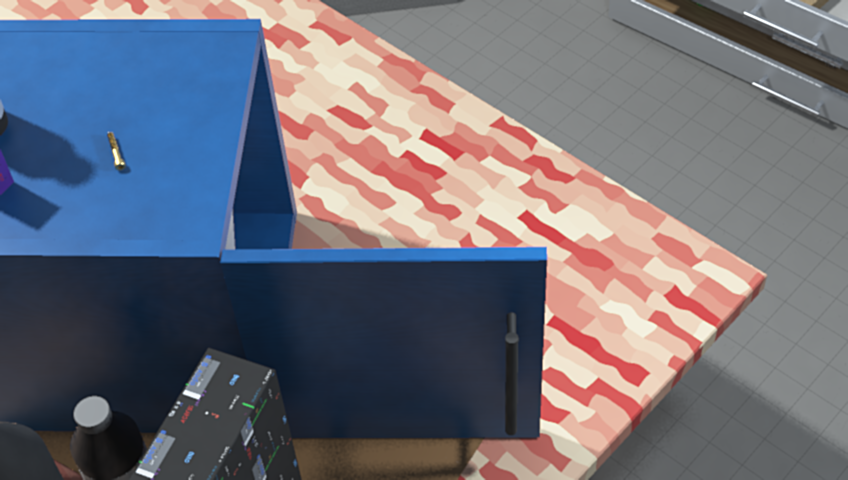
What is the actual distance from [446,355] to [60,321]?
1.128 feet

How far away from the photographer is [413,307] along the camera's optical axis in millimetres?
1145

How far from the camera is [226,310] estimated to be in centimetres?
116.5

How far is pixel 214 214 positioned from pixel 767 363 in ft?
4.024

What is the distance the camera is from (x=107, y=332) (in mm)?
1201

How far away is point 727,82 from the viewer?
2.489 metres

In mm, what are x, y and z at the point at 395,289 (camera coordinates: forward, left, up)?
(1126, 24, -41)

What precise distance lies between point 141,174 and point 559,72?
147.1 cm

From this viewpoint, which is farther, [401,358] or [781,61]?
[781,61]

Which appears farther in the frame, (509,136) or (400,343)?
(509,136)

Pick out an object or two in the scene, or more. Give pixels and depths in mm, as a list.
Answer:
- bottle (105, 442): 1174 mm

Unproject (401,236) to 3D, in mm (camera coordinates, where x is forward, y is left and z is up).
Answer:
(1482, 25, 4)

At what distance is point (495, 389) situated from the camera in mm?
1245

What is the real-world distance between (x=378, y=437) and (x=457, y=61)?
135.1 cm

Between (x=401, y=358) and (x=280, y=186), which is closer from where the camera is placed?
(x=401, y=358)

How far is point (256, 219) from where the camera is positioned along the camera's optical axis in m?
1.482

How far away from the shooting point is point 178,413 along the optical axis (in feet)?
3.627

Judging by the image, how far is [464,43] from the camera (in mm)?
2586
